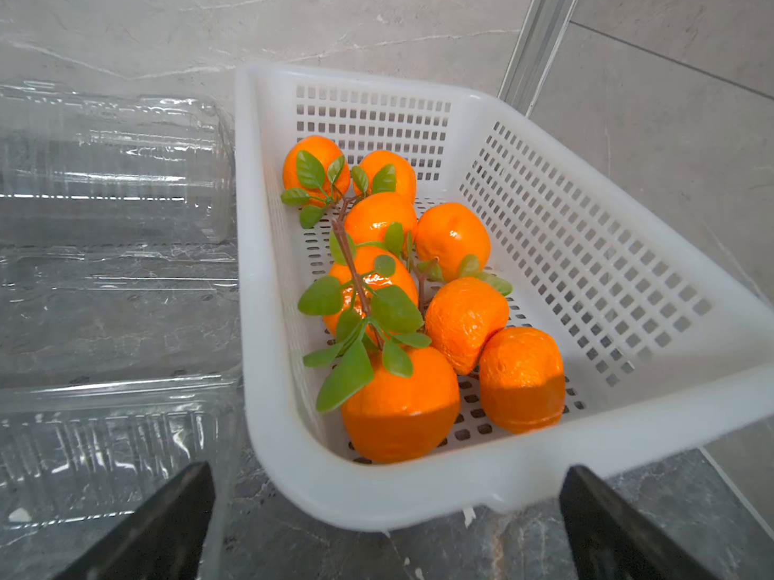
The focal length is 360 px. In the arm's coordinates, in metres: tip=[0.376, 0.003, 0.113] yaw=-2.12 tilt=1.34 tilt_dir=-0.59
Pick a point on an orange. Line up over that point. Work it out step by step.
Orange: at (402, 412)
Spot straight below the gripper: (393, 483)
Error right in the picture ≈ 0.011 m
Error up in the picture ≈ 0.042 m
Picture right, in the arm's axes = (cos(yaw), sin(yaw)) = (cos(-2.12), sin(-2.12)) = (-0.522, -0.853)
Picture up, in the arm's axes = (-sin(yaw), cos(yaw)) = (0.853, -0.522)
Move = error right · picture right + error up · picture up = 0.011 · (-0.522, -0.853) + 0.042 · (0.853, -0.522) = (0.030, -0.031) m
Goal = tip + move = (0.376, 0.003) + (0.030, -0.031) = (0.406, -0.028) m
Length of the move = √(0.030² + (-0.031)²) = 0.043 m
Lined up already (within 0.02 m)? 0.043 ≥ 0.02, so no
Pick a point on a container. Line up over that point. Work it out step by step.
Container: at (27, 469)
Spot straight below the gripper: (393, 483)
Error right in the picture ≈ -0.155 m
Error up in the picture ≈ 0.031 m
Picture right, in the arm's axes = (cos(yaw), sin(yaw)) = (cos(-2.12), sin(-2.12)) = (-0.522, -0.853)
Picture up, in the arm's axes = (-sin(yaw), cos(yaw)) = (0.853, -0.522)
Move = error right · picture right + error up · picture up = -0.155 · (-0.522, -0.853) + 0.031 · (0.853, -0.522) = (0.107, 0.116) m
Goal = tip + move = (0.376, 0.003) + (0.107, 0.116) = (0.483, 0.119) m
Length of the move = √(0.107² + 0.116²) = 0.158 m
Lined up already (within 0.02 m)? 0.158 ≥ 0.02, so no
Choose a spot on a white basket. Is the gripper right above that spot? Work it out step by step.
White basket: at (684, 359)
Spot straight below the gripper: (393, 483)
Error right in the picture ≈ 0.193 m
Error up in the picture ≈ 0.100 m
Picture right, in the arm's axes = (cos(yaw), sin(yaw)) = (cos(-2.12), sin(-2.12)) = (-0.522, -0.853)
Picture up, in the arm's axes = (-sin(yaw), cos(yaw)) = (0.853, -0.522)
Move = error right · picture right + error up · picture up = 0.193 · (-0.522, -0.853) + 0.100 · (0.853, -0.522) = (-0.015, -0.217) m
Goal = tip + move = (0.376, 0.003) + (-0.015, -0.217) = (0.361, -0.214) m
Length of the move = √((-0.015)² + (-0.217)²) = 0.218 m
Lined up (within 0.02 m)? 0.218 ≥ 0.02, so no
